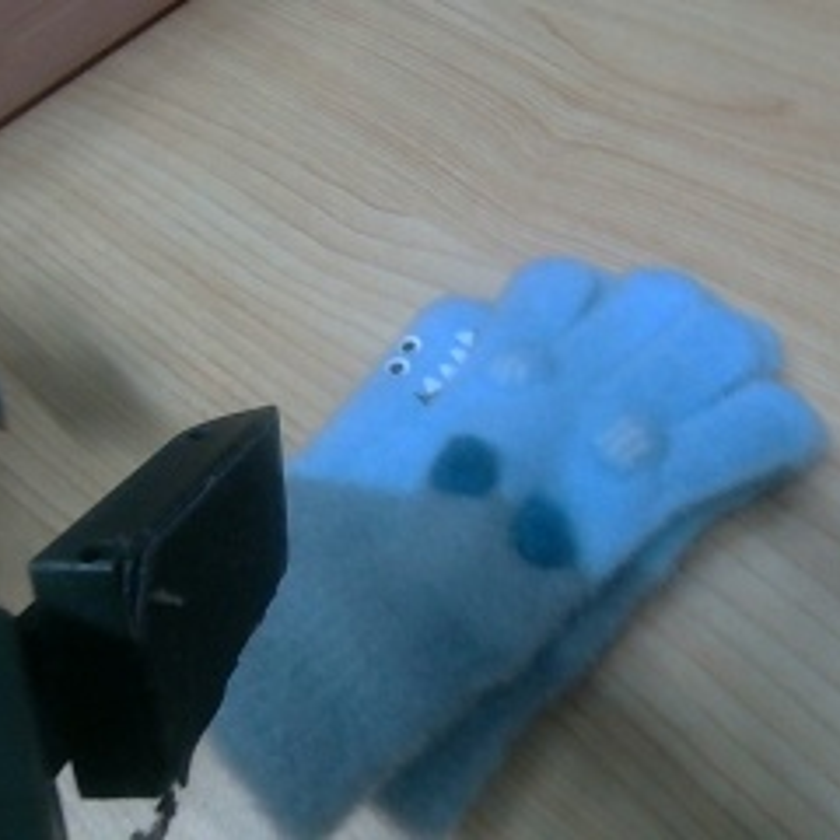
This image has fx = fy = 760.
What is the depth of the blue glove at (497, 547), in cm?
15.8
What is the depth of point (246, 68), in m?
0.264
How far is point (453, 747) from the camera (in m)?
0.132
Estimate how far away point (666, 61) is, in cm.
23.7
